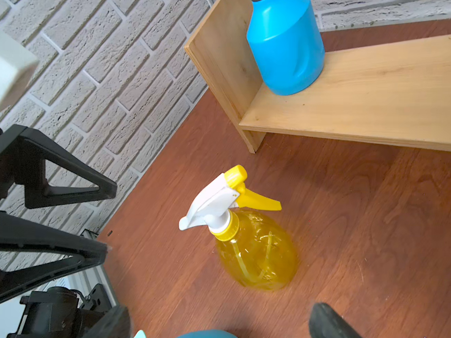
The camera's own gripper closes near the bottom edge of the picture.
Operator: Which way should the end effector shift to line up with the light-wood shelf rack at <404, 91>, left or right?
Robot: For the light-wood shelf rack at <404, 91>, it's right.
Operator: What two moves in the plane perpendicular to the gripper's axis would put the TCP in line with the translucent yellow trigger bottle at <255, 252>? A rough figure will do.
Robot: Move the gripper 4 centimetres to the right and 9 centimetres down.
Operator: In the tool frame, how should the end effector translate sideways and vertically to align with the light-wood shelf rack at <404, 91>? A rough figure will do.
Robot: In the gripper's frame, pointing the fingers straight at the light-wood shelf rack at <404, 91> calls for a shift of 21 centimetres to the right and 6 centimetres up.
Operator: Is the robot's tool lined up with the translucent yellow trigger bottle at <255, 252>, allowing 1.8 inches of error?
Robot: no
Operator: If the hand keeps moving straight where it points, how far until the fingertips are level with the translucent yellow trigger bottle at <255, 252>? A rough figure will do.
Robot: 14 centimetres or so.
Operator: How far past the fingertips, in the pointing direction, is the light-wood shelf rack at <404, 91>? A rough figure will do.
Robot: Looks like 23 centimetres.
